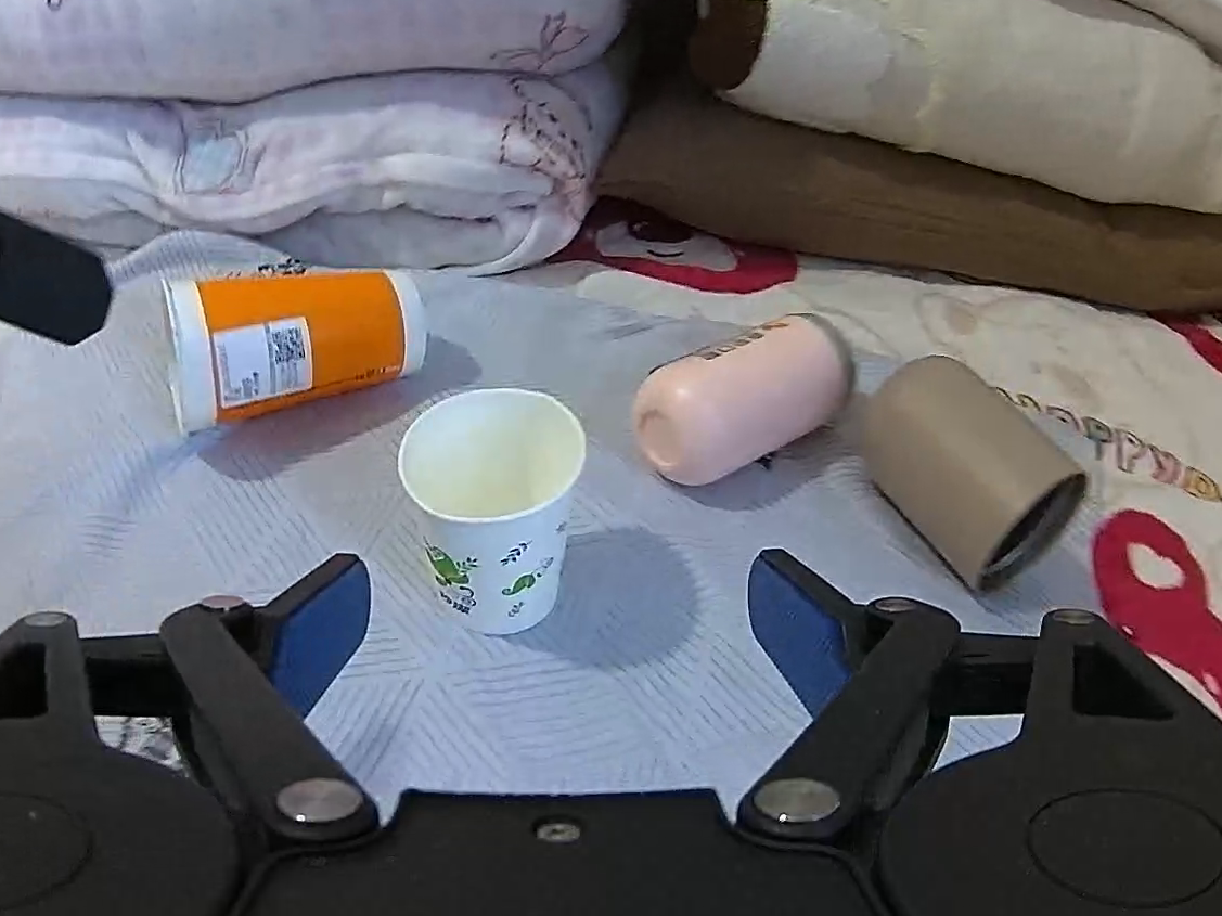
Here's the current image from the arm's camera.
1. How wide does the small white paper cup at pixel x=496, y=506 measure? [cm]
5.9 cm or so.
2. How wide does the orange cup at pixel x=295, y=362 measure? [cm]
6.6 cm or so.
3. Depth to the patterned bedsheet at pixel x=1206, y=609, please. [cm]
Somewhere near 34.7 cm.
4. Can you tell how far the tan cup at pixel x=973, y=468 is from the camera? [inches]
That's 12.7 in.
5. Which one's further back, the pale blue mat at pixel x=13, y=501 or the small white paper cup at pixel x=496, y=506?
The pale blue mat is the farther one.
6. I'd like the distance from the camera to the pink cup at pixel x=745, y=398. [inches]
Its depth is about 14.6 in.
